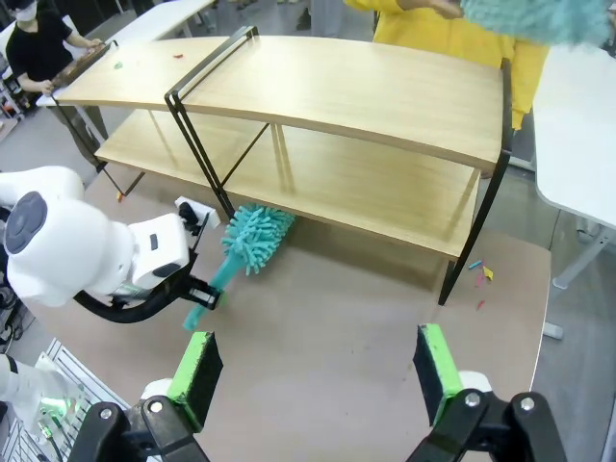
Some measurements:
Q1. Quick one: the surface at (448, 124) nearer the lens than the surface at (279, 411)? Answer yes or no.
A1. Yes

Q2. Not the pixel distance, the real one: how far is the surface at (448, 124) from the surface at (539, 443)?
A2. It's about 32.0 centimeters.

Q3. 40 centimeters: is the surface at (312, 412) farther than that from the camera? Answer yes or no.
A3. Yes

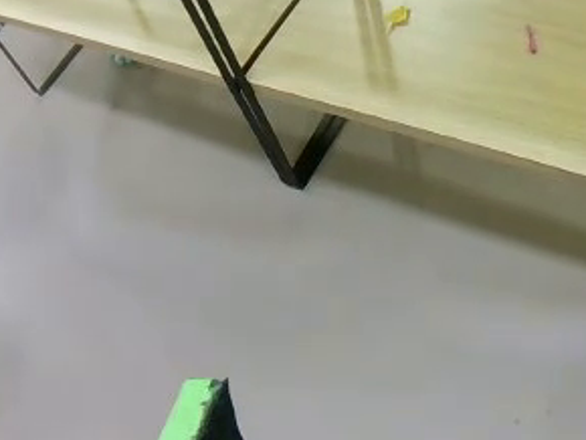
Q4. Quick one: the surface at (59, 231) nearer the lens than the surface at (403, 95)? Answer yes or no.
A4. No

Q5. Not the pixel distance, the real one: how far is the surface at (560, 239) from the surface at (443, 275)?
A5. It's about 10.5 centimeters.

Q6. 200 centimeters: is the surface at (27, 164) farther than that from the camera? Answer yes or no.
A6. No

